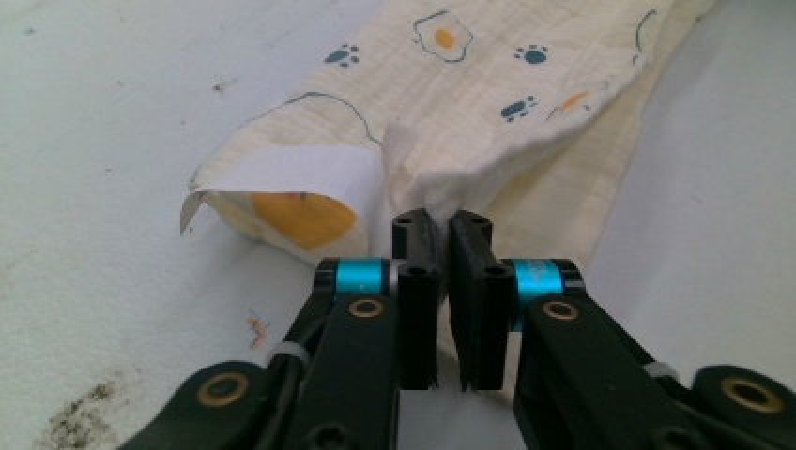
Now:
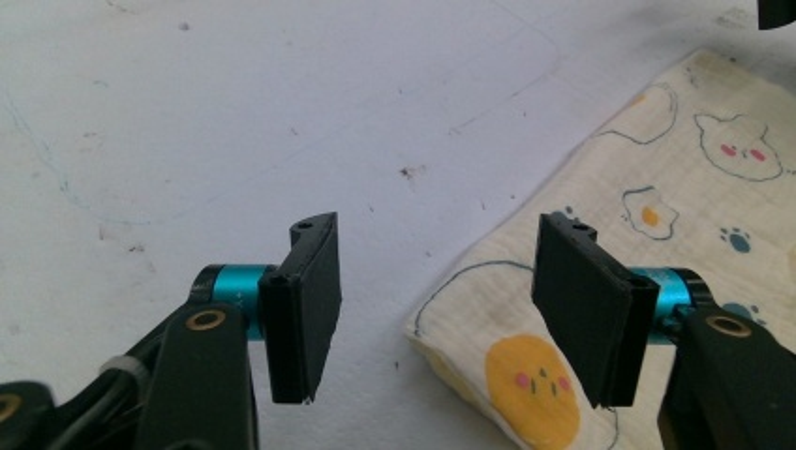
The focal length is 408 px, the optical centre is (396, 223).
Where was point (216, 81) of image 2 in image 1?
[56, 65]
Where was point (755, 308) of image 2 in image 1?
[540, 103]
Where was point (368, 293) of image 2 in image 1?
[173, 180]
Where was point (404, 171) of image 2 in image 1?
[217, 87]
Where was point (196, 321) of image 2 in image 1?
on the gripper
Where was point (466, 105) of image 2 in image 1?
[279, 22]
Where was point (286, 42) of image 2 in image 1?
[119, 20]
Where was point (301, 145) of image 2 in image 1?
[126, 92]
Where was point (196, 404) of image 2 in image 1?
on the gripper
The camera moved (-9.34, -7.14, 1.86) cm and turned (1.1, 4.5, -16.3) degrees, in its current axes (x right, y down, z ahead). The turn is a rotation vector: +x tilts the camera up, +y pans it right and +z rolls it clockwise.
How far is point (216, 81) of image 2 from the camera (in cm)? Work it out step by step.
Same point in image 1: (56, 65)
Lens distortion: small
Without the rotation = (56, 65) rotated by (-1.1, -4.5, 16.3) degrees = (64, -35)
Shift in x = 64 − 216 = -152 px
Pixels from centre = 64 − 396 = -332 px
Depth = (focal length × move right − pixels from centre × move ahead) / shift = (408 × (-9.34) − (-332) × 1.86) / (-152) = (-3810.72 − (-617.52)) / (-152) = -3193.2 / (-152) = 21.0 cm
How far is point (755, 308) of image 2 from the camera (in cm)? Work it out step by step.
Same point in image 1: (540, 103)
Lens distortion: small
Without the rotation = (540, 103) rotated by (-1.1, -4.5, 16.3) degrees = (530, 154)
Shift in x = 530 − 755 = -225 px
Pixels from centre = 530 − 396 = 134 px
Depth = (focal length × move right − pixels from centre × move ahead) / shift = (408 × (-9.34) − 134 × 1.86) / (-225) = (-3810.72 − 249.24) / (-225) = -4059.96 / (-225) = 18.0 cm
